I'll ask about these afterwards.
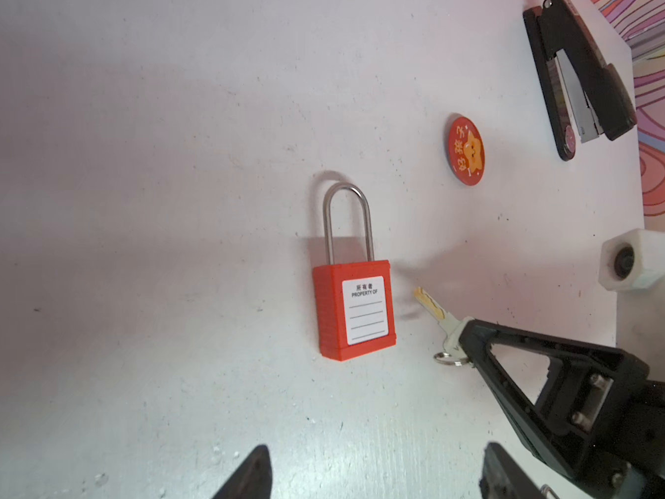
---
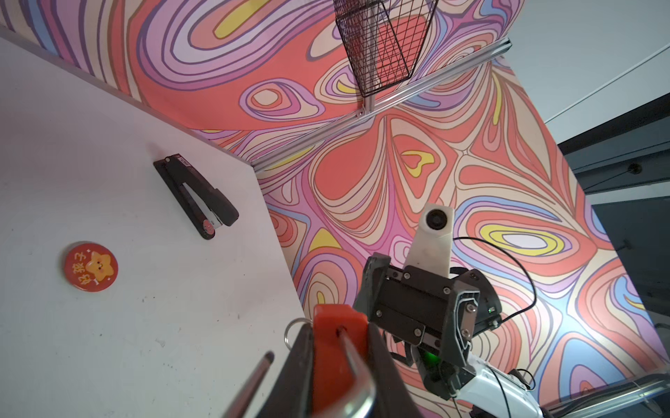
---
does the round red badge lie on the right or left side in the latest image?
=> Left.
